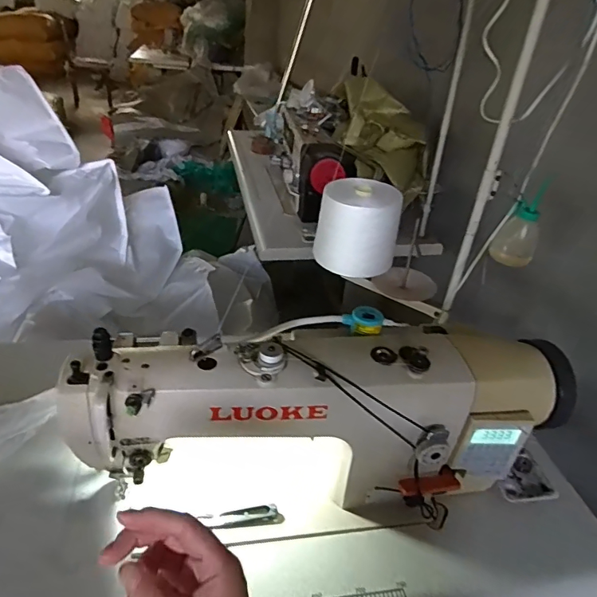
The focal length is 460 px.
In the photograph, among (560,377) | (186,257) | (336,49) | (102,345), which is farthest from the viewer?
(336,49)

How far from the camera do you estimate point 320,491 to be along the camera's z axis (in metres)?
0.644

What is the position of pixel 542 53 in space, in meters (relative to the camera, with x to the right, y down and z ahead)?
(0.351, -0.353, 0.682)

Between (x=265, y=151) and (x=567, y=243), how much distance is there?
1.243 meters

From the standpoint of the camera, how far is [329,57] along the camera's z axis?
8.205ft

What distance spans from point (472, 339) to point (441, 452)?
8.47 inches

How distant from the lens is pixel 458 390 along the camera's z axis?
53.5cm

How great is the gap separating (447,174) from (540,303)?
1.677ft

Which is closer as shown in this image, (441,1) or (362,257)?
(362,257)

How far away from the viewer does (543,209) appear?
3.927 feet

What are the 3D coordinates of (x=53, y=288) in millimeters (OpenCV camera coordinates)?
(-641, -27, 1177)

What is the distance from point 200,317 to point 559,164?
103.2 centimetres

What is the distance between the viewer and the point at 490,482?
0.632 meters

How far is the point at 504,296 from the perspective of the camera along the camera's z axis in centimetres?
122.5

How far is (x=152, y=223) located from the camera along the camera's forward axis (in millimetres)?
1613

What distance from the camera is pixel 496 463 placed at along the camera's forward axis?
0.592 metres

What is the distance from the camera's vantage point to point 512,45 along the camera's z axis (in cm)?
69.5

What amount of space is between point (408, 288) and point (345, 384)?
503mm

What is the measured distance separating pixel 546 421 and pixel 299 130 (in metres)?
1.143

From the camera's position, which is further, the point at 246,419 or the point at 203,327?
the point at 203,327

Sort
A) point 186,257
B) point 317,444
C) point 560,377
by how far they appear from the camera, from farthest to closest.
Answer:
point 186,257, point 317,444, point 560,377

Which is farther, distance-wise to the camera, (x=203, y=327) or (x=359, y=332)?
(x=203, y=327)

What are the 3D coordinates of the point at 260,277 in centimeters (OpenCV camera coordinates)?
(-14.7, -7.8, 174.8)
